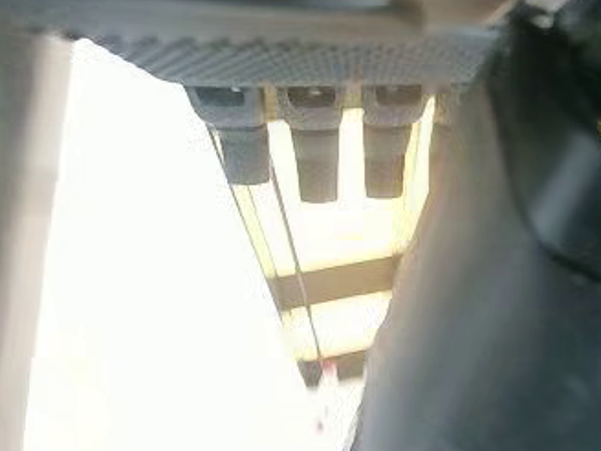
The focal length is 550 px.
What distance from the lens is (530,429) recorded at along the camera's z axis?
0.193ft

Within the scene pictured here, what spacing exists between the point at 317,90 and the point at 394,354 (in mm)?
66

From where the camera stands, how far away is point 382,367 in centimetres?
7.5

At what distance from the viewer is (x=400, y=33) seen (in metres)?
0.063

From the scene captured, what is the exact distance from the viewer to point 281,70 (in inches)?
3.24

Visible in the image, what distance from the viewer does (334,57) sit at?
0.076 m

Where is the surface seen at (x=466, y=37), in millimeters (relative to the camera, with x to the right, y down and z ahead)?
(19, -22, 64)

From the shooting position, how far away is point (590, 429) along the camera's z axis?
0.184 ft

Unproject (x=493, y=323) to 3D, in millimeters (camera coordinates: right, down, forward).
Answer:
(20, 10, 55)

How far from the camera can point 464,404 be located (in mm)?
62

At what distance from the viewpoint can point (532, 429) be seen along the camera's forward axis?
0.059 metres

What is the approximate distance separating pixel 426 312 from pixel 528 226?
1.9cm

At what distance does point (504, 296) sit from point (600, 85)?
0.022m

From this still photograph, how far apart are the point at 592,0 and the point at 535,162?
0.055 ft

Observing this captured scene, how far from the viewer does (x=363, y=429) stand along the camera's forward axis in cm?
8.3

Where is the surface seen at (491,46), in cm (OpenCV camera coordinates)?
(2.2, -2.1, 6.2)

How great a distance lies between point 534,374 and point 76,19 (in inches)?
2.41

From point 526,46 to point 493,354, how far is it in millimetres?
31
